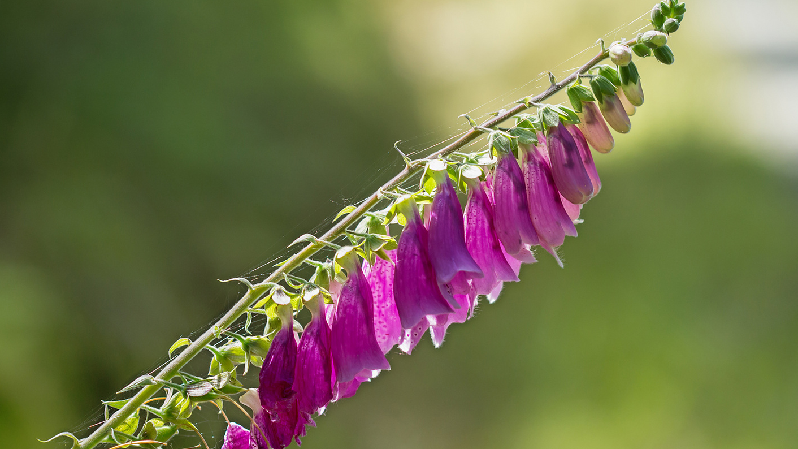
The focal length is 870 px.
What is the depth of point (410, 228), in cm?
33.2
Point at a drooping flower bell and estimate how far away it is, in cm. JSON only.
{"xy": [354, 326], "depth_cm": 32.9}
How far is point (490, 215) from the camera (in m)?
0.341
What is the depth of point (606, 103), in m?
0.333
